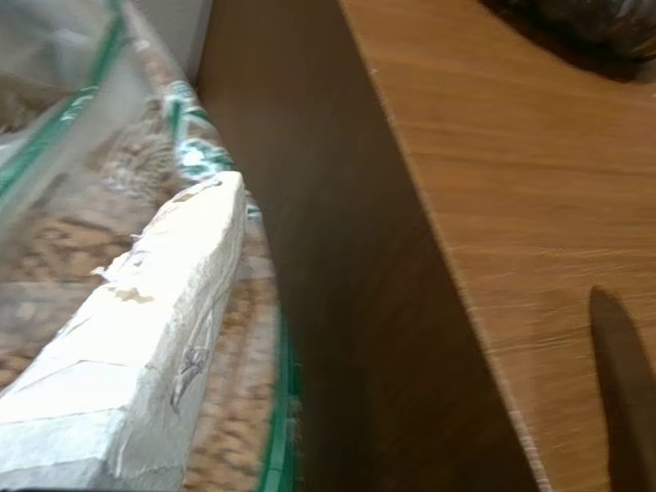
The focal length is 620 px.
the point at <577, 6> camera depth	20.3 centimeters
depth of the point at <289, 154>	22.1 centimeters
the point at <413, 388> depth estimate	13.6 centimeters
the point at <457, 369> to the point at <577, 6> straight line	14.9 centimeters
